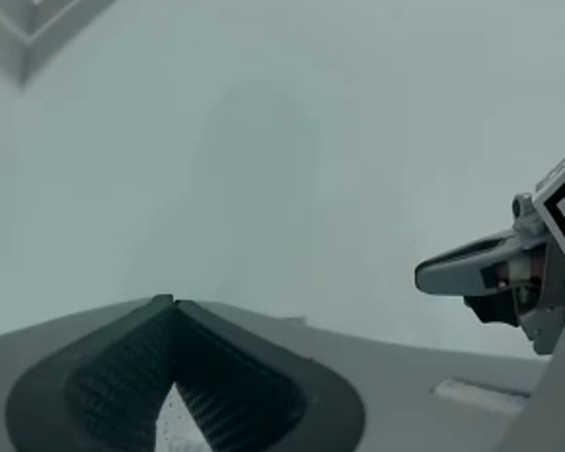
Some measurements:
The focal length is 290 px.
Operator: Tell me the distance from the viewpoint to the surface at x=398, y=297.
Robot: ~753 mm
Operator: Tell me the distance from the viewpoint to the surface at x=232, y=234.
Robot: ~688 mm
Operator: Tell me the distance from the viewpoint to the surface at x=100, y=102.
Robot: ~623 mm
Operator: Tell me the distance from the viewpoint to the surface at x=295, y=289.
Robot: ~713 mm
